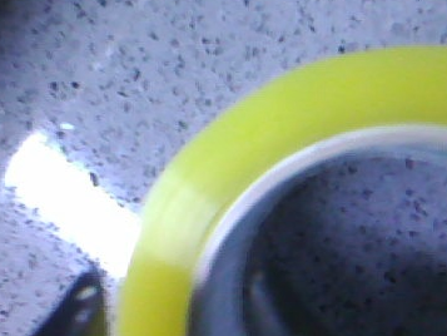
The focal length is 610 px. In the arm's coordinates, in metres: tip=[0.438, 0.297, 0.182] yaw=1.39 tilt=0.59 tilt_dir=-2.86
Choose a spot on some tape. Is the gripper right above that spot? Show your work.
Tape: pixel (366, 82)
Where the gripper would land: (186, 310)
Error right in the picture ≈ 0.040 m
Error up in the picture ≈ 0.045 m
Picture right, in the arm's axes = (cos(yaw), sin(yaw)) = (cos(1.39), sin(1.39)) = (0.180, 0.984)
Picture up, in the arm's axes = (-sin(yaw), cos(yaw)) = (-0.984, 0.180)
Move = error right * picture right + error up * picture up = 0.040 * (0.180, 0.984) + 0.045 * (-0.984, 0.180) = (-0.037, 0.047) m
Goal = tip + move = (0.438, 0.297) + (-0.037, 0.047) = (0.401, 0.344) m
Length of the move = sqrt((-0.037)^2 + 0.047^2) = 0.060 m
Lined up (within 0.02 m)? 0.060 >= 0.02, so no
